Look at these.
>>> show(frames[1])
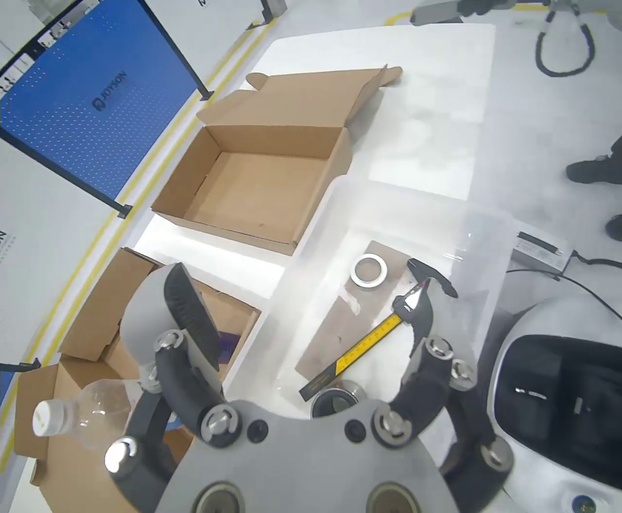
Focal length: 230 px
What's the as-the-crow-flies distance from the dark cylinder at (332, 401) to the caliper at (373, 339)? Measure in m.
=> 0.095 m.
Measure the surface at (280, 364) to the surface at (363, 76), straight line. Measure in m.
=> 0.598 m.
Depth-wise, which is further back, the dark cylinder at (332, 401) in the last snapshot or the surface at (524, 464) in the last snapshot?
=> The surface at (524, 464) in the last snapshot.
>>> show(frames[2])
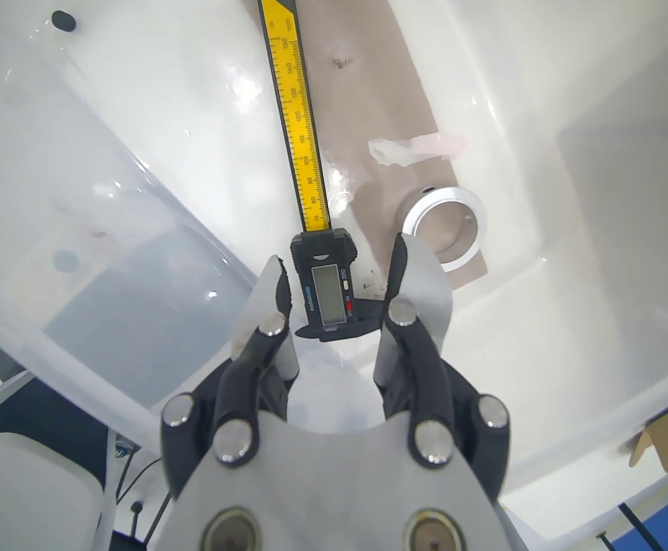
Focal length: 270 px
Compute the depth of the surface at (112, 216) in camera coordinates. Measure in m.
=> 0.112 m.
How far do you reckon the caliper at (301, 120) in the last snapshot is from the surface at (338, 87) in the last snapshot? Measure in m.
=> 0.026 m.
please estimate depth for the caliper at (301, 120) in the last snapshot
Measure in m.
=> 0.120 m.
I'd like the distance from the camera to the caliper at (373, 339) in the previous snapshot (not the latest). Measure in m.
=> 0.291 m.
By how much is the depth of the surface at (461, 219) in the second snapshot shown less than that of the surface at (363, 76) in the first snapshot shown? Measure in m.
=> 0.336 m.
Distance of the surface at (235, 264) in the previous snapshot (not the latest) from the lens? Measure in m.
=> 0.407 m.
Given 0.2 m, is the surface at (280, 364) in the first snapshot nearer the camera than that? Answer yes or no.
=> No.
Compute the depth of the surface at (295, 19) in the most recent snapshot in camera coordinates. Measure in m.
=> 0.103 m.
